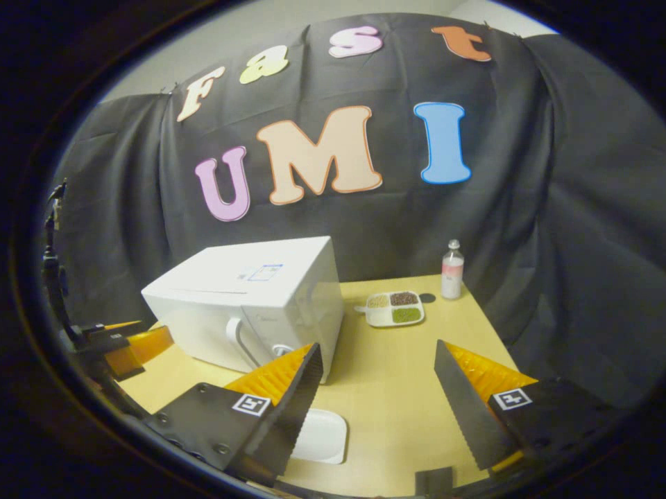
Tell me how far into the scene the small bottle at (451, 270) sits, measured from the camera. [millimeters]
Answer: 519 mm
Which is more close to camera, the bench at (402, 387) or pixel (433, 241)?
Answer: the bench at (402, 387)
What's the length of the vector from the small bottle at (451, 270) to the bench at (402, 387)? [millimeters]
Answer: 359 mm
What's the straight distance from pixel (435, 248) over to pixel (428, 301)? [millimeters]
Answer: 207 mm
